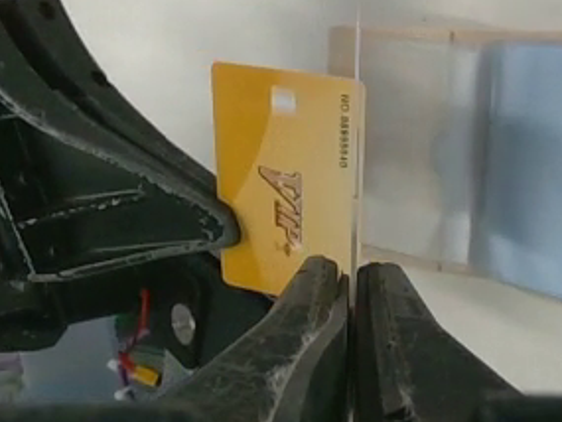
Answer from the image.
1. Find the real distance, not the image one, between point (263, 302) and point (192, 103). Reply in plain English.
I get 5.5 inches.
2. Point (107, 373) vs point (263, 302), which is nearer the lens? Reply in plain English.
Point (263, 302) is closer.
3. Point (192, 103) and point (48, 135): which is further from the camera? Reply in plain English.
Point (192, 103), it's more distant.
